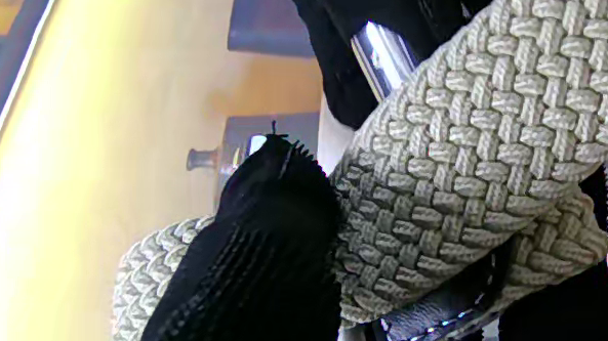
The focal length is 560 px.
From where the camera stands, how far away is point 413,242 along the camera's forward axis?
9.6cm

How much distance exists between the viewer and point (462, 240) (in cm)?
9.4

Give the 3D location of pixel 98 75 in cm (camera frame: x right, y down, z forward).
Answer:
(-19.6, -9.4, 60.8)

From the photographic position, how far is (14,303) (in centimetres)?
50.6

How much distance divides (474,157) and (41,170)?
54.1cm

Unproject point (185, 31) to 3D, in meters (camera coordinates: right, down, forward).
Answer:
(-0.116, -0.143, 0.614)

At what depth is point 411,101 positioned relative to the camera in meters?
0.091

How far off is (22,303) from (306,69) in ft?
1.014

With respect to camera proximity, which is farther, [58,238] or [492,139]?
[58,238]

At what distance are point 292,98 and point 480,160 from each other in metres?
0.458

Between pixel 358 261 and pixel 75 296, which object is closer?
pixel 358 261

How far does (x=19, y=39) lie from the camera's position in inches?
26.01

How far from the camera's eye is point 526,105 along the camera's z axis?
8.5cm

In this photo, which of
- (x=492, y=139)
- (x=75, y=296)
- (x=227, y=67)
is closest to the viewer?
(x=492, y=139)

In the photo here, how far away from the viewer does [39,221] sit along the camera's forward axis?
0.538 meters

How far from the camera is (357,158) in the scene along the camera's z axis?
0.317 ft

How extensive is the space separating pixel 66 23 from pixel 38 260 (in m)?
0.271

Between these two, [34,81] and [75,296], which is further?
[34,81]

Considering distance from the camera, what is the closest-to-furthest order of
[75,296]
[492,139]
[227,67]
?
[492,139] < [75,296] < [227,67]

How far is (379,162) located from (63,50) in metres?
0.611

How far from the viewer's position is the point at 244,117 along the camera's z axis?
1.784ft

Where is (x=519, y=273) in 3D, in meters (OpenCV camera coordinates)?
(0.041, 0.020, 0.102)

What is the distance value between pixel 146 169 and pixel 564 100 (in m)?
0.490
